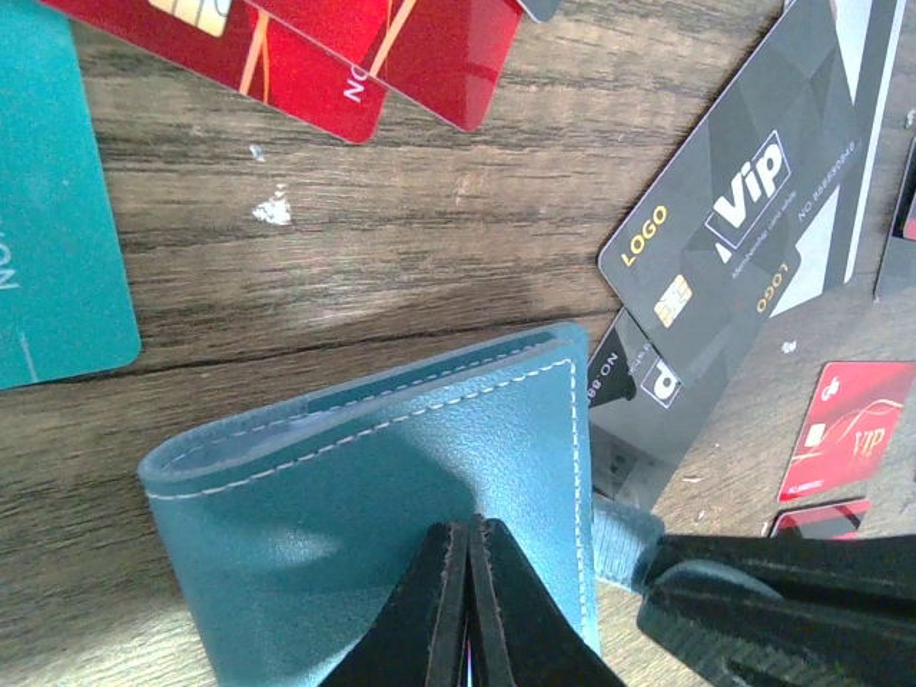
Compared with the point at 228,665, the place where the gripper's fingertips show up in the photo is higher.
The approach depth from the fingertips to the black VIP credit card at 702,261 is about 0.059 meters.
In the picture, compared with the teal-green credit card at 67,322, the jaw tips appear lower.
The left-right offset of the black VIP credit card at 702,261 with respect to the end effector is 0.057 meters right.
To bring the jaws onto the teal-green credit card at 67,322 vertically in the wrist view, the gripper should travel 0.045 meters up.
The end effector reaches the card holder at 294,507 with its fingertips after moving 0.024 meters left, 0.019 meters up and 0.010 meters back.
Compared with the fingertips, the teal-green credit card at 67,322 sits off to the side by 0.050 meters left.
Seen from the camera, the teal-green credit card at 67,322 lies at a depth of 0.070 meters.
